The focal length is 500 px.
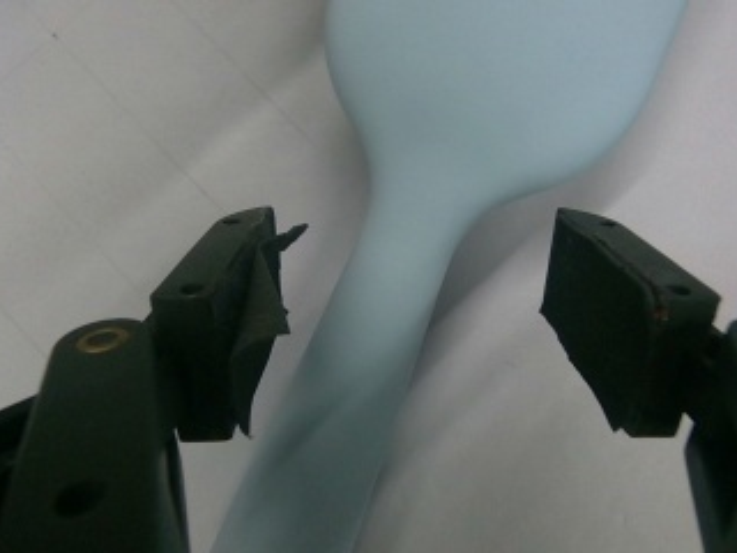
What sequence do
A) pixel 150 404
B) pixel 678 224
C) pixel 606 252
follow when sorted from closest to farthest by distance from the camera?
pixel 150 404 < pixel 606 252 < pixel 678 224

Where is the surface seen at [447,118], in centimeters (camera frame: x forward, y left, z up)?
(9.9, -1.6, 3.2)

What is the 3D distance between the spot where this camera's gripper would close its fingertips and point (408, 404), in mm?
44

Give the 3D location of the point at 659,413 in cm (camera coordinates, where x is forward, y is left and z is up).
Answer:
(7.8, -4.7, -2.2)

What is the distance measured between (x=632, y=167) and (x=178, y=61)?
12.6 cm

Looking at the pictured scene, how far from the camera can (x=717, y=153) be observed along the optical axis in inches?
5.12

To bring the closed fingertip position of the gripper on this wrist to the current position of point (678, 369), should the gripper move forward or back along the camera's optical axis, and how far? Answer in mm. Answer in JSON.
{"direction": "back", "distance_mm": 32}

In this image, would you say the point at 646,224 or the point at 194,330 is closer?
the point at 194,330

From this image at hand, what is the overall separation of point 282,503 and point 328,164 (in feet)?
0.270

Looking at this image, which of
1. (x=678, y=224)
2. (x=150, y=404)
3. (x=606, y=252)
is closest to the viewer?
(x=150, y=404)

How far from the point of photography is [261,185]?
0.134 metres

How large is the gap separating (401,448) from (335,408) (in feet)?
0.133

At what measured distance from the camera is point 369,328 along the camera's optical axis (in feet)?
0.324

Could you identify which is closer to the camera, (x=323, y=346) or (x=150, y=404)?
(x=150, y=404)

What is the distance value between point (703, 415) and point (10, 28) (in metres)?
0.184

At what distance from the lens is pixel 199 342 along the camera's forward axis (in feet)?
0.246

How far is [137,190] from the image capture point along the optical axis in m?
0.135

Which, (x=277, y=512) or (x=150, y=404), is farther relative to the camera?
(x=277, y=512)

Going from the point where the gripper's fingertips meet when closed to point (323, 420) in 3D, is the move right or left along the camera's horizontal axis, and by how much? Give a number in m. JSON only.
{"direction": "left", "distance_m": 0.018}

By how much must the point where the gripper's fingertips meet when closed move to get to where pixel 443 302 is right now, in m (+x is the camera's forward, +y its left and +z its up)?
(0.023, -0.010, -0.011)

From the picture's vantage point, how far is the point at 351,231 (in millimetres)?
132

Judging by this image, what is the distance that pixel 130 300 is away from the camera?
13.3cm

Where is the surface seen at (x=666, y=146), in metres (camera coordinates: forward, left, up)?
(0.131, -0.080, 0.035)

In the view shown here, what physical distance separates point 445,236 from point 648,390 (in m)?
0.047

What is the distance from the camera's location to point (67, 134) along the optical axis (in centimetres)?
13.7

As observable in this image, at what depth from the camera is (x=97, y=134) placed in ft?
0.448
